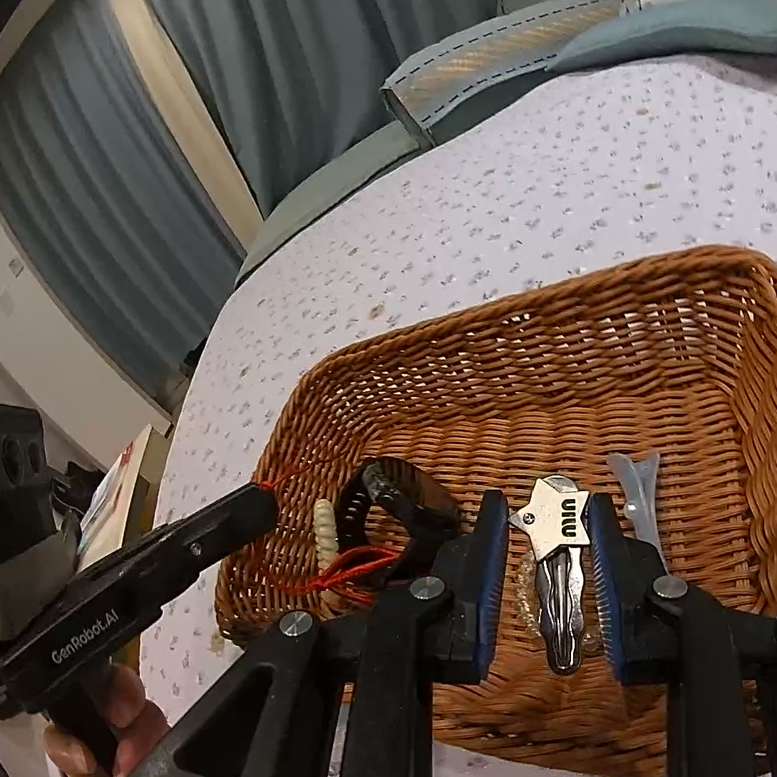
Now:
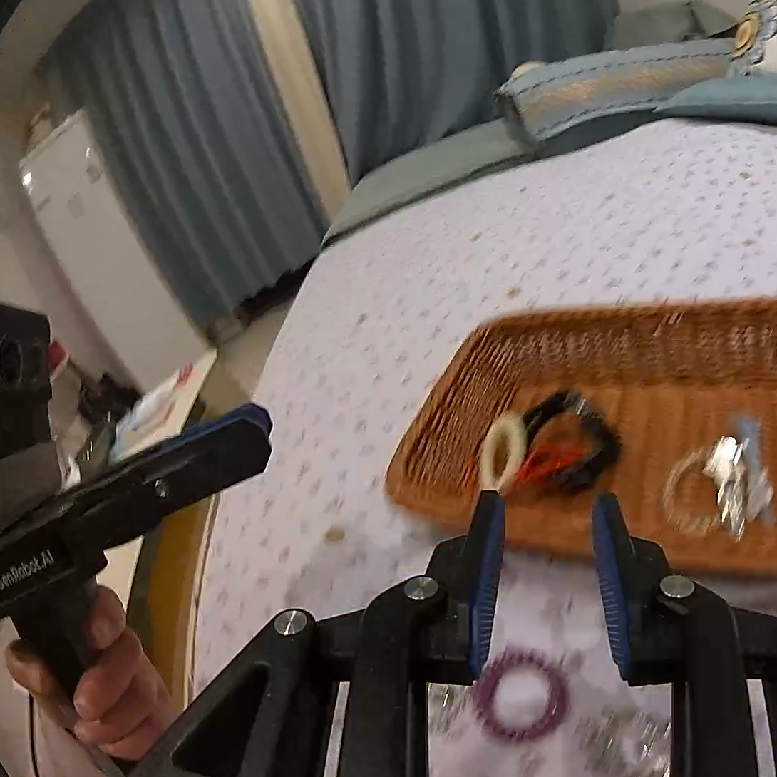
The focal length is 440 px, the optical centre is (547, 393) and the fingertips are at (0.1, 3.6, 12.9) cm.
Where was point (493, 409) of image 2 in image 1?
[327, 483]
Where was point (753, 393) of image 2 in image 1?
[650, 404]
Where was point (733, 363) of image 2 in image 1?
[616, 362]
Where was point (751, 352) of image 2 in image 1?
[640, 342]
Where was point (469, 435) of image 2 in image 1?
[301, 522]
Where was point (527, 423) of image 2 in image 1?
[336, 508]
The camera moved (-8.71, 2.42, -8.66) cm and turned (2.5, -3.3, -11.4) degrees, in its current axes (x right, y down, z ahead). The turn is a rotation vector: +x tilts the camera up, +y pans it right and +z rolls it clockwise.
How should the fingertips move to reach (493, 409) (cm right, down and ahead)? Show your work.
Same point in image 1: (327, 483)
Lens distortion: too large to triangulate
Depth by eye: about 34.6 cm
Right of the camera = (x - centre x) * depth / focal length = (493 - 547) * 34.6 / 440 = -4.2 cm
Down from the camera = (y - centre y) * depth / focal length = (409 - 393) * 34.6 / 440 = 1.3 cm
From the fingertips = (right, down, depth) - fingertips = (-4.2, 1.3, 34.6) - (0.1, 3.6, 12.9) = (-4.3, -2.3, 21.7) cm
Would the fingertips close on that exact spot? no
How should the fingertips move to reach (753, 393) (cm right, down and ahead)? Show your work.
Same point in image 1: (650, 404)
Lens distortion: too large to triangulate
Depth by eye: about 28.9 cm
Right of the camera: about 14.6 cm
Down from the camera: about 0.1 cm
From the fingertips = (right, down, depth) - fingertips = (14.6, 0.1, 28.9) - (0.1, 3.6, 12.9) = (14.5, -3.5, 16.0) cm
Would the fingertips close on that exact spot? no
